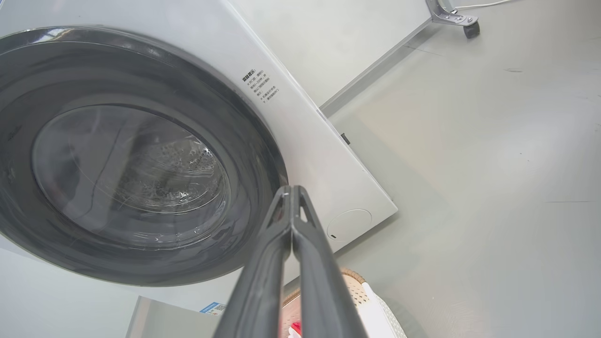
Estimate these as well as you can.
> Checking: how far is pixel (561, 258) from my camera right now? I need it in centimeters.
35.9 cm.
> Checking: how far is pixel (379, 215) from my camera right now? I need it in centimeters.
57.3 cm.
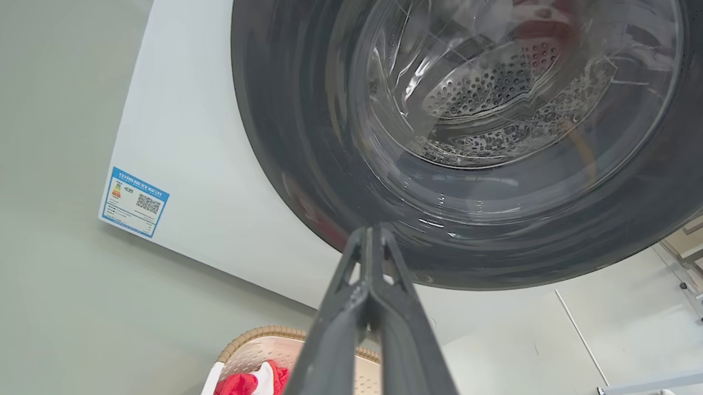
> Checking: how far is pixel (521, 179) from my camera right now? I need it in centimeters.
43.1 cm.
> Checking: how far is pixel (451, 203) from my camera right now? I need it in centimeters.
43.6 cm.
